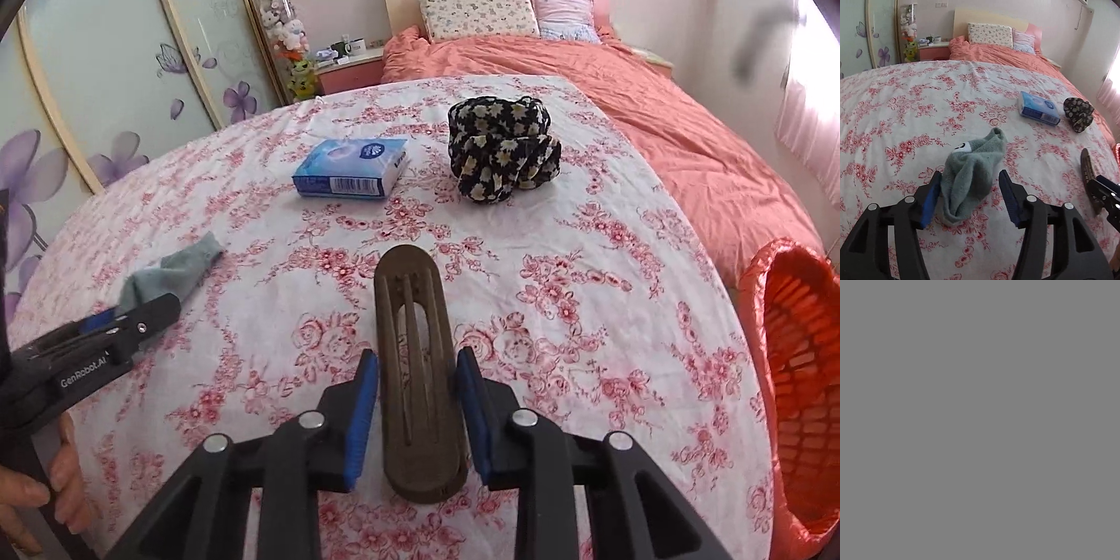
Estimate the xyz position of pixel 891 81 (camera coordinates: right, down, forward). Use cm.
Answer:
(-19.4, -13.1, 22.5)

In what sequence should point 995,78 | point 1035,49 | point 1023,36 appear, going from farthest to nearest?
point 1035,49 > point 1023,36 > point 995,78

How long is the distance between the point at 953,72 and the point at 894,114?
17.2 centimetres

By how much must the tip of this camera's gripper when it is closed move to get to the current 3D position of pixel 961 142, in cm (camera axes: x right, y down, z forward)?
(-1.3, -3.2, 2.7)

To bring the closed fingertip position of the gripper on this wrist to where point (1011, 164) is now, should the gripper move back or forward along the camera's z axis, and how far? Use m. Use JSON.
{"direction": "forward", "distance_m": 0.019}

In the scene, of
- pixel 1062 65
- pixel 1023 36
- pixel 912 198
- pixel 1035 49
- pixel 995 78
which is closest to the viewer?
pixel 912 198

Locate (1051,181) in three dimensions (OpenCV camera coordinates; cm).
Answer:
(9.0, 5.1, 14.3)

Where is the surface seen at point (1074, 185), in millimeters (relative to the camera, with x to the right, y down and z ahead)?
(135, 62, 144)

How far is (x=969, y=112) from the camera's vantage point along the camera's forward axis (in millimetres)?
191

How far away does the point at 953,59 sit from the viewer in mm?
1111

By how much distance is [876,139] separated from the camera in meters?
0.135

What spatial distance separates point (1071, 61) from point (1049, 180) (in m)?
3.442

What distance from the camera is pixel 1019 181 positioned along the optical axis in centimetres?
13.8

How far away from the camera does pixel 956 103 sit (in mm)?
201

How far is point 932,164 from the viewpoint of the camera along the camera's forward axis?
133 mm

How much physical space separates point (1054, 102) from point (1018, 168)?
21.1 cm

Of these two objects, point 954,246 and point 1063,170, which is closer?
point 954,246

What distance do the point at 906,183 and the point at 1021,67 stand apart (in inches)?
54.15

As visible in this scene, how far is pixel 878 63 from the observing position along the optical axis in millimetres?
1032

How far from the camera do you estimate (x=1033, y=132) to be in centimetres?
18.9

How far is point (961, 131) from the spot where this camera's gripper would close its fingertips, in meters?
0.061

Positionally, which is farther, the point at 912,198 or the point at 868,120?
the point at 868,120

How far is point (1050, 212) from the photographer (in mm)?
67

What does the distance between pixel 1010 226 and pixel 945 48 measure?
1926mm

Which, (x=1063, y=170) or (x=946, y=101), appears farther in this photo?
(x=946, y=101)

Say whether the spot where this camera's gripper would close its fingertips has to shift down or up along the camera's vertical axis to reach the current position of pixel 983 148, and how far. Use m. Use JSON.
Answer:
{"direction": "up", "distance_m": 0.028}

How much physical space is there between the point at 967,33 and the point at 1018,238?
2.186 m
